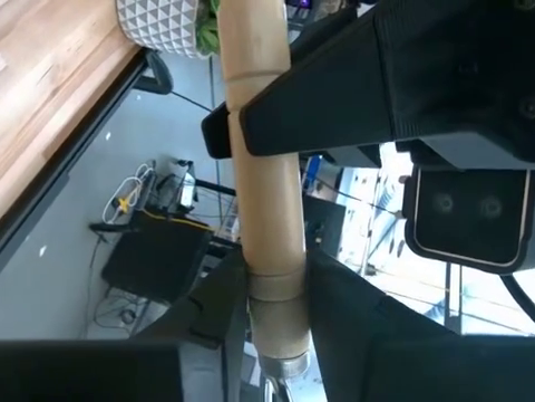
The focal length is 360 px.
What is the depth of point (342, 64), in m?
0.08
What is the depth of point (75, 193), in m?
1.95
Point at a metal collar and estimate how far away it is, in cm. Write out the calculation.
Pixel: (284, 365)
Edge pixels: (261, 367), (309, 365)
Size in pixels = √((309 − 261)² + (367 − 365)²) = 48 px
True size ≈ 1.4 cm
Depth = focal length × true size ÷ size in pixels = 360 × 1.4 ÷ 48 = 10.5 cm
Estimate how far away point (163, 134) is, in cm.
280.4
